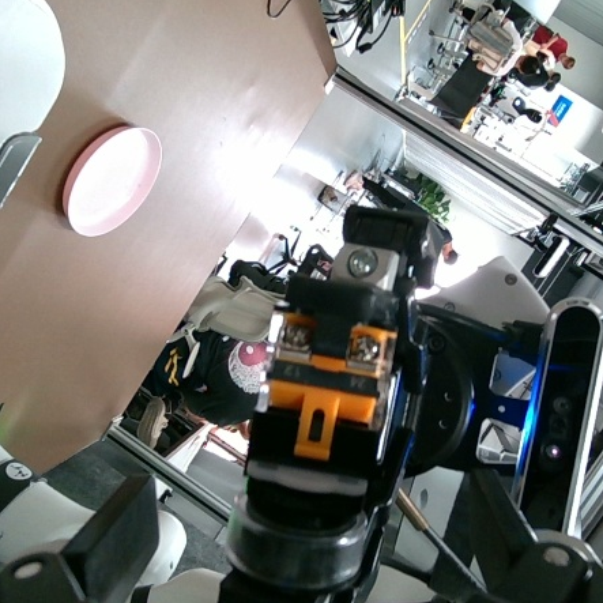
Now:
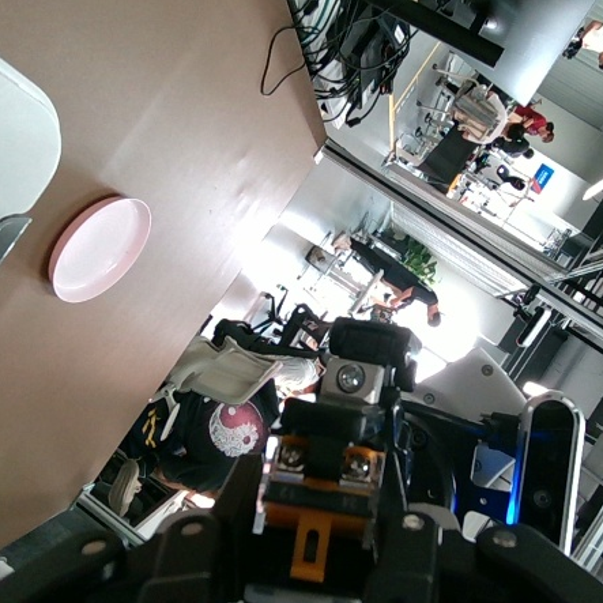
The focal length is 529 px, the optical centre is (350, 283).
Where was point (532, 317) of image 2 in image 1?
[550, 247]
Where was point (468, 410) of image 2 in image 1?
[490, 317]
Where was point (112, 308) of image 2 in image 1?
[128, 243]
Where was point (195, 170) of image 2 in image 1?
[203, 99]
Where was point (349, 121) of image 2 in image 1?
[359, 47]
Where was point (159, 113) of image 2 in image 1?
[164, 36]
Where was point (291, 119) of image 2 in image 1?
[300, 44]
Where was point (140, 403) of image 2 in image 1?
[161, 341]
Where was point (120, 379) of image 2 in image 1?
[140, 315]
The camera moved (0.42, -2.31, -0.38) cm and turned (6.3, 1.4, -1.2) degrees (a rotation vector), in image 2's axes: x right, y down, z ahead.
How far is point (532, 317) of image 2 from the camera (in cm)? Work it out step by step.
Same point in image 1: (550, 247)
Lens distortion: small
Corrected for the turn = (550, 247) rotated by (-6.3, -1.4, 1.2) degrees = (535, 309)
Shift in y = 309 - 317 = -8 px, too small to triangulate
Estimated depth ≈ 143.8 cm
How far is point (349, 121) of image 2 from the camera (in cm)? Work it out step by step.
Same point in image 1: (359, 47)
Lens distortion: small
Corrected for the turn = (359, 47) rotated by (-6.3, -1.4, 1.2) degrees = (350, 114)
Shift in y = 114 - 121 = -7 px, too small to triangulate
Estimated depth ≈ 152.8 cm
